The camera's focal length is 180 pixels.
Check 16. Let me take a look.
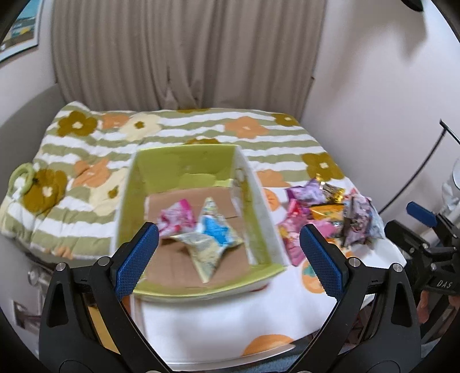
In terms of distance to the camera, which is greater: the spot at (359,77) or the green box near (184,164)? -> the spot at (359,77)
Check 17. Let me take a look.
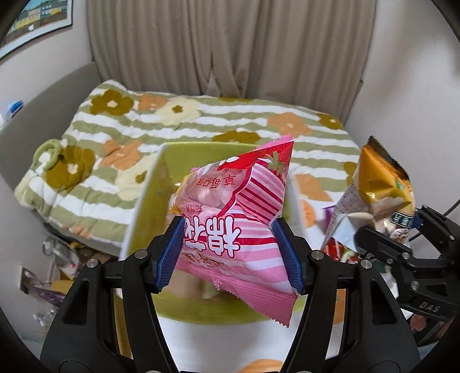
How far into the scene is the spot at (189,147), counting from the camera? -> 34.3 cm
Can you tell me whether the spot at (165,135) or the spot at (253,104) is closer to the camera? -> the spot at (165,135)
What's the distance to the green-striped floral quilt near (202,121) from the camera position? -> 93.5 cm
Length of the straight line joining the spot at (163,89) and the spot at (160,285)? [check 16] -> 115.3 cm
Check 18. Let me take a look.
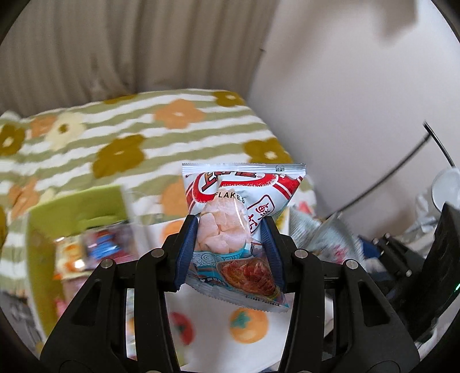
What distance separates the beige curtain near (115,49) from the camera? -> 62.7 cm
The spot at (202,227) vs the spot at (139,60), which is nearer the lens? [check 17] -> the spot at (202,227)
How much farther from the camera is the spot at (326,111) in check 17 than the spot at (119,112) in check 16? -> 16.0 cm
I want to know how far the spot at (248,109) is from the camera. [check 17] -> 103.9 cm
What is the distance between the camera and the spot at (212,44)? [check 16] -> 93.9 cm
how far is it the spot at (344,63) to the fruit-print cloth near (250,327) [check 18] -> 99.9 cm
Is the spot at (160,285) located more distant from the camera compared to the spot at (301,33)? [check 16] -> nope
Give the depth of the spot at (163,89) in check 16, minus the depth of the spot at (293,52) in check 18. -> 25.5 cm
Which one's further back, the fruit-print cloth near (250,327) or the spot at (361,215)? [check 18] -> the spot at (361,215)
